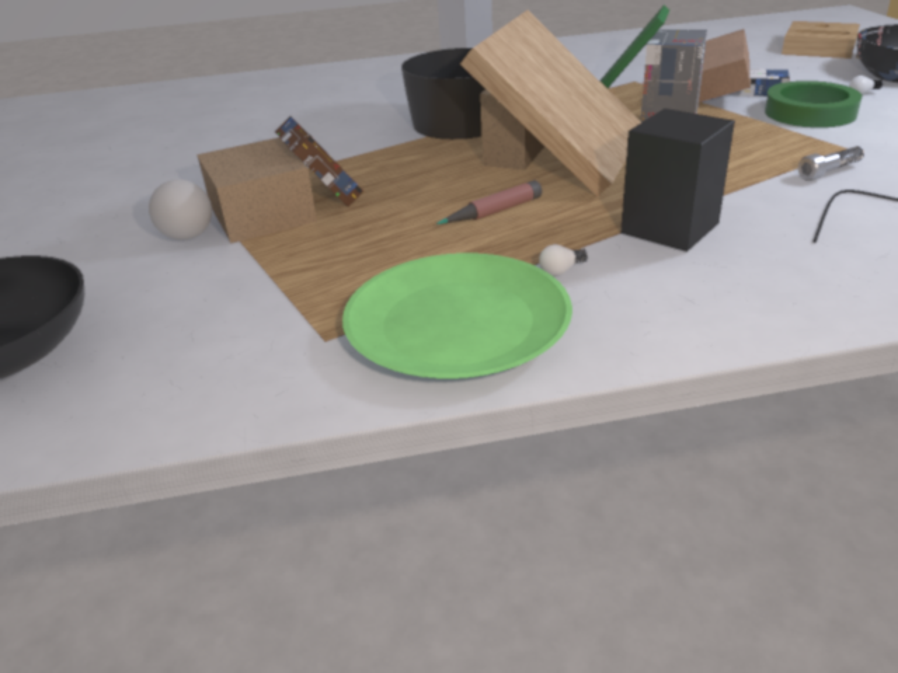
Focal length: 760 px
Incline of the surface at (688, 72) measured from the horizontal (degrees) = 90
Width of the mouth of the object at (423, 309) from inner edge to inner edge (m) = 0.164
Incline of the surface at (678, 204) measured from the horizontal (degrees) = 90
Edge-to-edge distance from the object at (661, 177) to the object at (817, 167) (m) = 0.137
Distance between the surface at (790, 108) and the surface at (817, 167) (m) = 0.171
